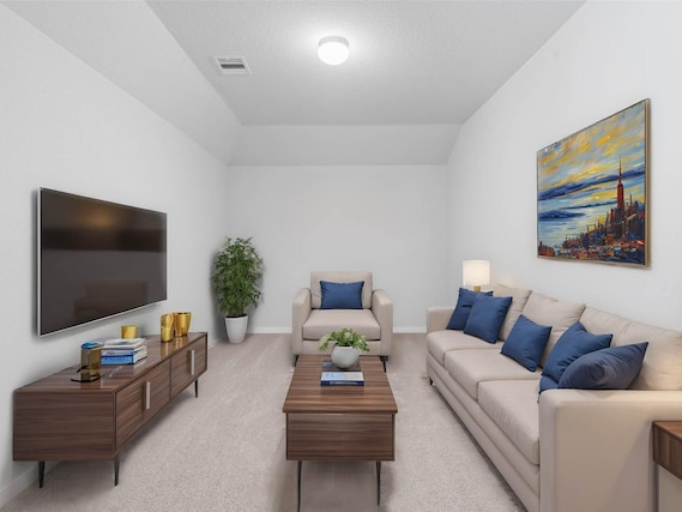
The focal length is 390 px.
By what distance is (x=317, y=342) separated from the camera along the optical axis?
167 inches

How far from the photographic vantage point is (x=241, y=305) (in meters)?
5.42

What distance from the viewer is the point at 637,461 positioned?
1618mm

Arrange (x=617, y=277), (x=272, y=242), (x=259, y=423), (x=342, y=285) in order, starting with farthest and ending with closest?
(x=272, y=242) → (x=342, y=285) → (x=259, y=423) → (x=617, y=277)

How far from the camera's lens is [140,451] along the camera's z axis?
255 cm

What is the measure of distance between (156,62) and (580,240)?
3.49 meters

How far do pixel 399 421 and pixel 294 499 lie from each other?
1.13m

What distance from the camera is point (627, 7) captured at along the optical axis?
2308mm

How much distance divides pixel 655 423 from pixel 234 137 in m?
5.19

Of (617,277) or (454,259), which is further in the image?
(454,259)

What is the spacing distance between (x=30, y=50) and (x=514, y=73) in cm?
376

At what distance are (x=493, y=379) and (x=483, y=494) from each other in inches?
25.8

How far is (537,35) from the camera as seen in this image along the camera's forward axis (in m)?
3.07

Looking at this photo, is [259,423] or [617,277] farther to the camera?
[259,423]

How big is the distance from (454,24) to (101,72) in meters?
2.60

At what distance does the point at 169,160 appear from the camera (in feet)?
13.2

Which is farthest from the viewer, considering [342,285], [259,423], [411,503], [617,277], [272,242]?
[272,242]

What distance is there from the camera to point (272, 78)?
3849 mm

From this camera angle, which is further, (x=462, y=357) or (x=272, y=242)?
(x=272, y=242)

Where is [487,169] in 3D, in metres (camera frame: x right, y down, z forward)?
(1.66, -0.98, 4.45)

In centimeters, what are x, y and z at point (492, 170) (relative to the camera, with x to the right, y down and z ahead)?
(166, -94, 432)

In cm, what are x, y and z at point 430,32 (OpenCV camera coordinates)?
(69, -171, 302)

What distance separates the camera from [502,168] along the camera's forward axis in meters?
4.04
